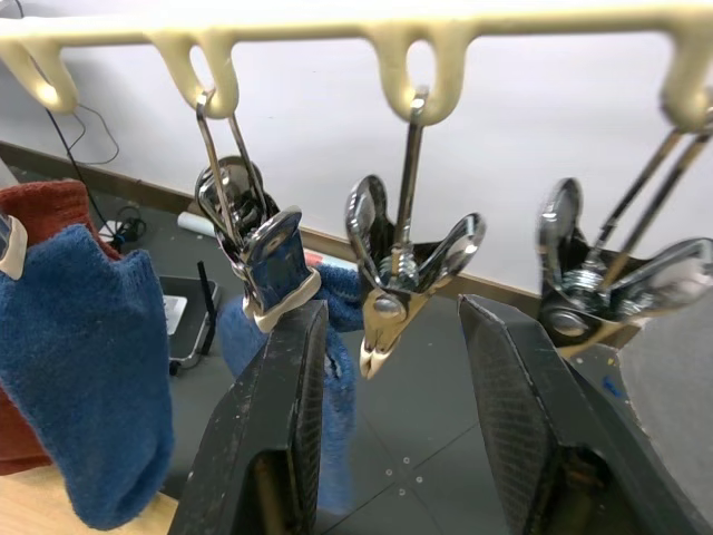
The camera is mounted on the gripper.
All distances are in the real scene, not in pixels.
The point at (104, 397) and the point at (64, 246) sit about 3.1 in from each other.
The estimated depth of the point at (104, 397) from the camera is 8.0 in.
The camera sees the point at (467, 23) at a depth of 3.0 in.
For the point at (117, 395) versus the point at (64, 246), the deeper object is the point at (117, 395).
Along the optical axis, the point at (155, 371) is offset behind the point at (40, 230) by 2.6 in.
Judging by eye, the point at (555, 436) is 2.4 in from the camera.
